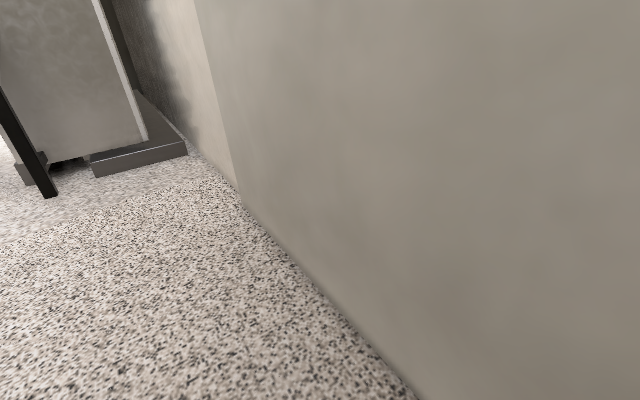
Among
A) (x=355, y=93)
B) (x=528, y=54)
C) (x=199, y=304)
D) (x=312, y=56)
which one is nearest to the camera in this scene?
(x=528, y=54)

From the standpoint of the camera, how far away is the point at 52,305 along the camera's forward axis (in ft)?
3.103

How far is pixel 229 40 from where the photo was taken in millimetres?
863

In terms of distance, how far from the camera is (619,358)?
28.7cm

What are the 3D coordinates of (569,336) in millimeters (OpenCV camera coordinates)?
(254, 139, 320)

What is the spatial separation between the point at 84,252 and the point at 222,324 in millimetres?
728

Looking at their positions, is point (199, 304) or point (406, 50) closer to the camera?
point (406, 50)

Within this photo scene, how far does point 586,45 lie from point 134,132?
2263 mm

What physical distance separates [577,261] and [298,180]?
575 mm

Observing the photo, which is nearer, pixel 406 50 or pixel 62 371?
pixel 406 50

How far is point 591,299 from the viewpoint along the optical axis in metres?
0.291

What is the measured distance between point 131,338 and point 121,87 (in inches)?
64.55

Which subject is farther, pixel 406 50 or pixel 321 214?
pixel 321 214

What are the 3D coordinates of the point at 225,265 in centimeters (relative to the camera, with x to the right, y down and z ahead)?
(-31.2, 21.6, 103.9)

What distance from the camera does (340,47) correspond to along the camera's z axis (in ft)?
1.562

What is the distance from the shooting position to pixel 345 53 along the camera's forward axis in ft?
1.544

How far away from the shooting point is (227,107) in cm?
109.1

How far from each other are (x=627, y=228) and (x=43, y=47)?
2335 mm

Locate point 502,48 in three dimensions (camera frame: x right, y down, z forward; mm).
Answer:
(165, -137, 285)

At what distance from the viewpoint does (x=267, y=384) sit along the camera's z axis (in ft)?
2.219

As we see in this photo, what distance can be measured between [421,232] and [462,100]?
0.644 ft

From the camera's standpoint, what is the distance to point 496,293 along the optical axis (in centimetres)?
38.0

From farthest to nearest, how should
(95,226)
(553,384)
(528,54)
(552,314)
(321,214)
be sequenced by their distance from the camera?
1. (95,226)
2. (321,214)
3. (553,384)
4. (552,314)
5. (528,54)
